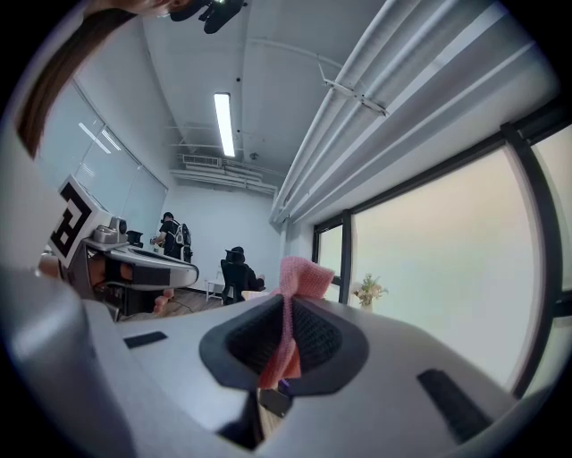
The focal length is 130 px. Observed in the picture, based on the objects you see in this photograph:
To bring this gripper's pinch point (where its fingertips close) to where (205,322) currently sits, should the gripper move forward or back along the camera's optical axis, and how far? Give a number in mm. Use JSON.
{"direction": "back", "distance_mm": 54}

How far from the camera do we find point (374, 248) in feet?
4.041

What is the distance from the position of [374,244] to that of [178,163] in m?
4.563

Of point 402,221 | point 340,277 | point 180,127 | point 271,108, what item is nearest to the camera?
point 402,221

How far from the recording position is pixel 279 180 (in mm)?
3390

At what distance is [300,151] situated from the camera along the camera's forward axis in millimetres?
1083

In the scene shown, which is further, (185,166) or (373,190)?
(185,166)

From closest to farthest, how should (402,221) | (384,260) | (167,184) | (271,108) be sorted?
(402,221) < (384,260) < (271,108) < (167,184)

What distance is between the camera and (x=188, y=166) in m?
2.607

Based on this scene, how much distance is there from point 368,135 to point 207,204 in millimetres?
3554

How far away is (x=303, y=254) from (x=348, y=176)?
1583 mm

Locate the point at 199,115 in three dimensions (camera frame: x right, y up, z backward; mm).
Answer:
(-1694, 2136, -1810)

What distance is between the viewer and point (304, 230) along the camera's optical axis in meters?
2.551

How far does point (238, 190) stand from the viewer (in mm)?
3391

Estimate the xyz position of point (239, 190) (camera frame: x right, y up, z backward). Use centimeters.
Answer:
(-132.0, 101.3, -339.8)

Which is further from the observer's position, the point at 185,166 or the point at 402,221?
the point at 185,166

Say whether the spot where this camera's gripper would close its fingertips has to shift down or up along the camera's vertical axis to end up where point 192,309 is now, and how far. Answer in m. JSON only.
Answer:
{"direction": "down", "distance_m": 1.364}

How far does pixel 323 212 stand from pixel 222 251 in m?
2.499

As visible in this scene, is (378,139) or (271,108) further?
(271,108)

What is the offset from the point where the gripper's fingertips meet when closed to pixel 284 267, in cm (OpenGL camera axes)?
(0.3, 2.0, -0.9)

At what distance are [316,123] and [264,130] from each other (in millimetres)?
1870

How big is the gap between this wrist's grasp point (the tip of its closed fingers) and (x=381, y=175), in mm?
1161

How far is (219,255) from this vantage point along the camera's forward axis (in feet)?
9.740

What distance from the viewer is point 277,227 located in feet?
11.272

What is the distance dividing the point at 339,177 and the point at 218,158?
2669mm

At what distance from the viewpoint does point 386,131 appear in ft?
2.377

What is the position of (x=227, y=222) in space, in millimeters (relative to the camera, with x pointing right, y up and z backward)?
(-1540, 167, -3166)
